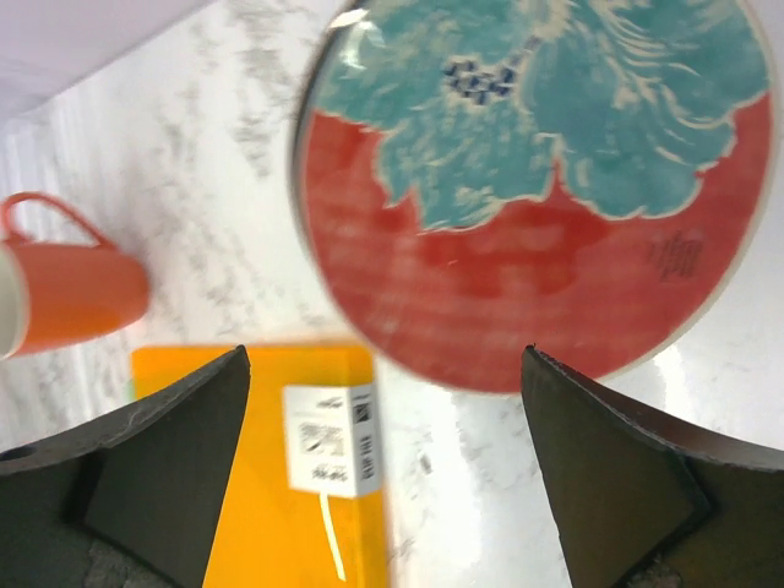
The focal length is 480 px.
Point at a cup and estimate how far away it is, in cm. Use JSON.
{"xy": [66, 294], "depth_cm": 33.1}
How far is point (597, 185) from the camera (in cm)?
21.0
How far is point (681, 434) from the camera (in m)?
0.082
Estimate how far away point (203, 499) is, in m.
0.114
